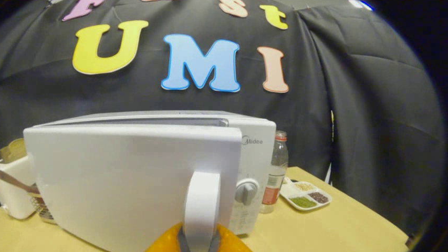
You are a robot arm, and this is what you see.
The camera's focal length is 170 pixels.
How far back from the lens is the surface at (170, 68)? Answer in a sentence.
Seen from the camera, the surface at (170, 68) lies at a depth of 0.638 m.

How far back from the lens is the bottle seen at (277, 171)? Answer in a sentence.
Seen from the camera, the bottle seen at (277, 171) lies at a depth of 0.356 m.

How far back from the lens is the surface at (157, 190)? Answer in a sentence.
Seen from the camera, the surface at (157, 190) lies at a depth of 0.136 m.

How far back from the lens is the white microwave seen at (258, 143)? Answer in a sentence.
Seen from the camera, the white microwave seen at (258, 143) lies at a depth of 0.237 m.

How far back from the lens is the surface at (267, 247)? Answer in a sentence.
Seen from the camera, the surface at (267, 247) lies at a depth of 0.245 m.

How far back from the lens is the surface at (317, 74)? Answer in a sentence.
Seen from the camera, the surface at (317, 74) lies at a depth of 0.924 m.

